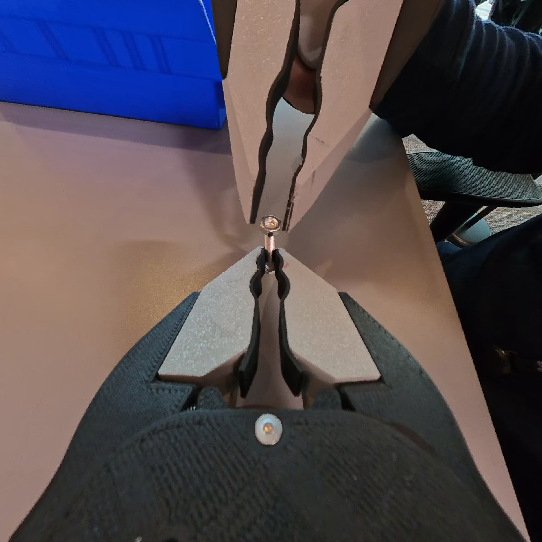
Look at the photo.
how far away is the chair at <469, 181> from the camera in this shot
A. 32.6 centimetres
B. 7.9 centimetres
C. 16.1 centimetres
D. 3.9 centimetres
A
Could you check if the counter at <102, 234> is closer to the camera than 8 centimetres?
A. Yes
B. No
B
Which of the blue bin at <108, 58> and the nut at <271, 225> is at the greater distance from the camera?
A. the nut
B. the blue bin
B
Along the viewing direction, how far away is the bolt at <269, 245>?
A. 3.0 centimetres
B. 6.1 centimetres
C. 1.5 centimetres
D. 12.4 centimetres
D
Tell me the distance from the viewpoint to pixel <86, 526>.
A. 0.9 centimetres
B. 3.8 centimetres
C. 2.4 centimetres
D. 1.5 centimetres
B
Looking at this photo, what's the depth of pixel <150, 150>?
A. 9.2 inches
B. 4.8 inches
A
